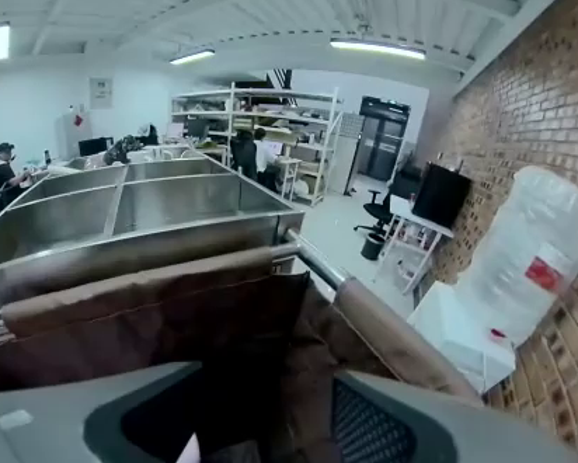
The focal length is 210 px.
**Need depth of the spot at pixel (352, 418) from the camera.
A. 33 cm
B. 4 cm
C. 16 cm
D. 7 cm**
D. 7 cm

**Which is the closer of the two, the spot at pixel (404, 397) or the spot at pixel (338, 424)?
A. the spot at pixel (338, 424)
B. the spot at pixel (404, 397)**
B. the spot at pixel (404, 397)

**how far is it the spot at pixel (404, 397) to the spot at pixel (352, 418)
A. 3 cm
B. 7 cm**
A. 3 cm

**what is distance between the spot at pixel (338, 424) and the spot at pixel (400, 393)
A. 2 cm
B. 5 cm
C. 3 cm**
B. 5 cm

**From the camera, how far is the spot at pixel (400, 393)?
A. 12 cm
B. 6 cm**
B. 6 cm

